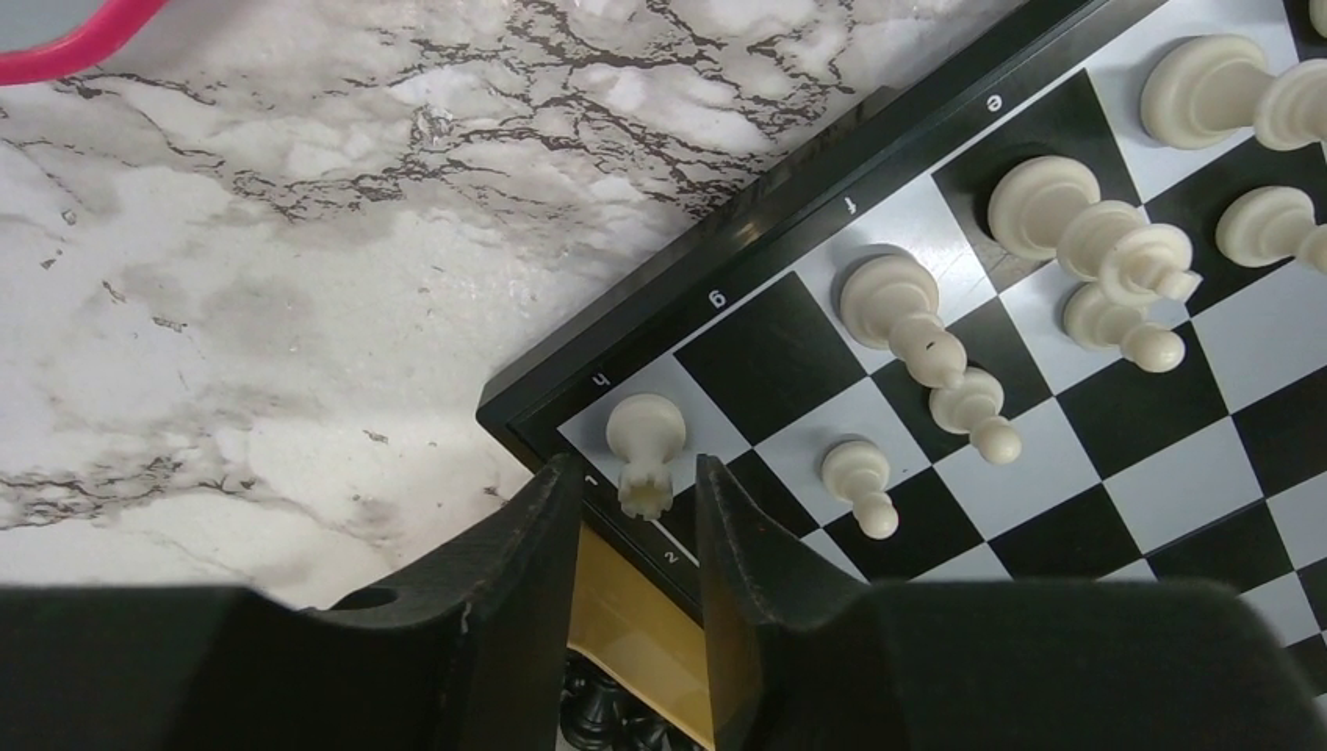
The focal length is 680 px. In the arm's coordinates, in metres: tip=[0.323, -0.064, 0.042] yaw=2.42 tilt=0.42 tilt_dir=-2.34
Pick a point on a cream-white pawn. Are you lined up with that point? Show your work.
Cream-white pawn: at (1269, 230)
Where the gripper would land: (636, 469)
Offset right in the picture ≈ 0.123 m
Offset up in the picture ≈ 0.052 m
Picture right, in the arm's axes = (cos(yaw), sin(yaw)) = (cos(2.42), sin(2.42)) = (-0.751, 0.661)
Picture up, in the arm's axes = (-sin(yaw), cos(yaw)) = (-0.661, -0.751)
Move = offset right * picture right + offset up * picture up = 0.123 * (-0.751, 0.661) + 0.052 * (-0.661, -0.751) = (-0.127, 0.042) m
New position = tip + move = (0.323, -0.064) + (-0.127, 0.042) = (0.196, -0.022) m
Distance to move = sqrt((-0.127)^2 + 0.042^2) = 0.134 m
Lined up (within 0.02 m)? 0.134 >= 0.02, so no
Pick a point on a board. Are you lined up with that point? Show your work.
Board: at (1163, 485)
Where the gripper would land: (636, 469)
Offset right in the picture ≈ 0.133 m
Offset up in the picture ≈ -0.015 m
Picture right, in the arm's axes = (cos(yaw), sin(yaw)) = (cos(2.42), sin(2.42)) = (-0.751, 0.661)
Picture up, in the arm's axes = (-sin(yaw), cos(yaw)) = (-0.661, -0.751)
Move = offset right * picture right + offset up * picture up = 0.133 * (-0.751, 0.661) + (-0.015) * (-0.661, -0.751) = (-0.090, 0.099) m
New position = tip + move = (0.323, -0.064) + (-0.090, 0.099) = (0.233, 0.035) m
Distance to move = sqrt((-0.090)^2 + 0.099^2) = 0.134 m
Lined up (within 0.02 m)? 0.134 >= 0.02, so no
